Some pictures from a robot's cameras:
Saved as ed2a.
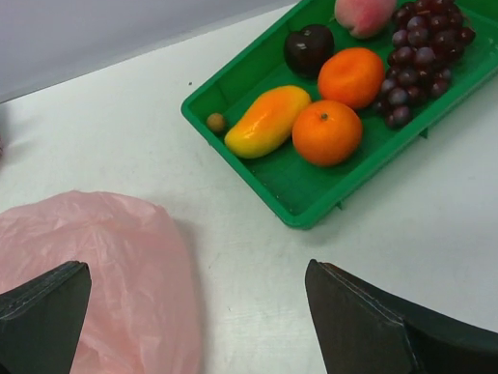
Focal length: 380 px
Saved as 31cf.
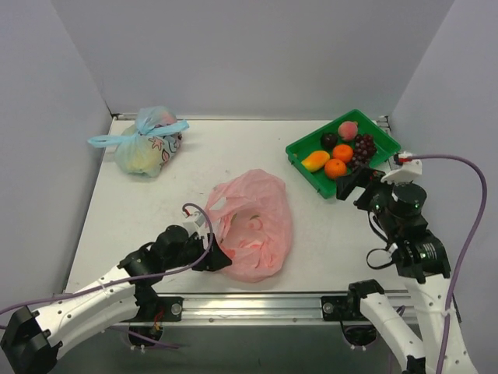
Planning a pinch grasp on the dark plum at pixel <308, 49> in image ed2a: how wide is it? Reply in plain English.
I'd estimate 5.7cm.

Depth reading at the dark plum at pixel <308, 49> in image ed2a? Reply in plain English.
I'd estimate 46.8cm.

